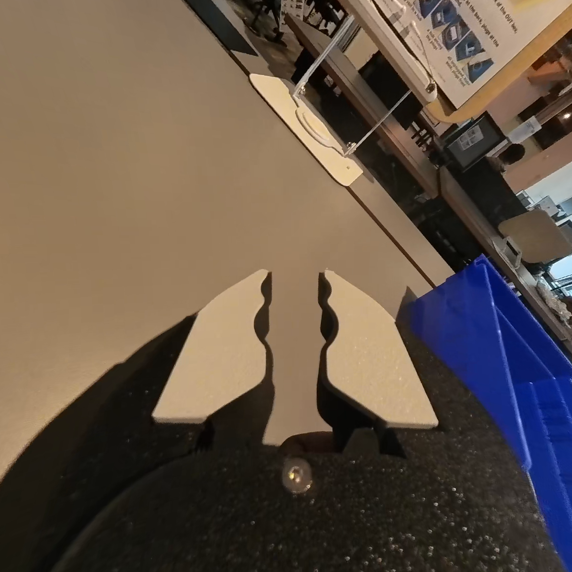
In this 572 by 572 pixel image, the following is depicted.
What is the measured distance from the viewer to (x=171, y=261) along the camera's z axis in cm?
18.1

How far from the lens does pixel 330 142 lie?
47.6 cm

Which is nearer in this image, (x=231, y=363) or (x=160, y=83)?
(x=231, y=363)

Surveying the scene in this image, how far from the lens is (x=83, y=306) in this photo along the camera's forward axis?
139 mm

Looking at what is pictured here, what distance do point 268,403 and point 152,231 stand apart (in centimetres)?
15.3

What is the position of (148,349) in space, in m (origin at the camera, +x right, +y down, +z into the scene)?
(-0.074, 0.035, 0.146)

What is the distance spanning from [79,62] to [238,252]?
0.635 ft

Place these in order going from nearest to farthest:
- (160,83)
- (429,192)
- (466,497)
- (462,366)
1. (466,497)
2. (462,366)
3. (160,83)
4. (429,192)

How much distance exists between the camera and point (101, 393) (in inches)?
4.94

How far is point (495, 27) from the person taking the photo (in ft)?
1.187

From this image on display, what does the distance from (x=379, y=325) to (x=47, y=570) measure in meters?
0.088

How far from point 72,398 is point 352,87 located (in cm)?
182.6

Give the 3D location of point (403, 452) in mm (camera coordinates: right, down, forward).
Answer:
(25, 35, 54)

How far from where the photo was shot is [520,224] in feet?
4.916

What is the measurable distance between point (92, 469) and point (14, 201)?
0.158 metres

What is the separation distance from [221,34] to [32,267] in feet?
1.600

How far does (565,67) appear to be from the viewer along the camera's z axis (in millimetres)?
4651

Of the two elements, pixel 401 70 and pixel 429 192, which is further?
pixel 429 192

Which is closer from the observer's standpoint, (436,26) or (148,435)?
(148,435)

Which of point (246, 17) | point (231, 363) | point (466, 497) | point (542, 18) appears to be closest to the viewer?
point (466, 497)

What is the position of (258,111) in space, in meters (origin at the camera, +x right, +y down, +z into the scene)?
(-0.037, -0.244, 0.376)

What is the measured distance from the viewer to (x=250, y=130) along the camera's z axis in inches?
13.21

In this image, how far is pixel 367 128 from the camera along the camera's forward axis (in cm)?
177.9
